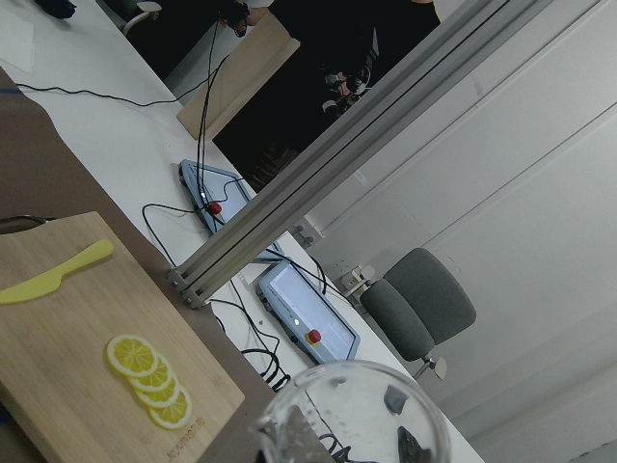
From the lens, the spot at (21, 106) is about 656 mm away.
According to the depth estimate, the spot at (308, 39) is 1142 mm from the camera.
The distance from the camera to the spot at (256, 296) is 1003 mm.
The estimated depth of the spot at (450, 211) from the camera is 2421 mm.
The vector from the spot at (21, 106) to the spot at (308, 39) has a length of 712 mm.
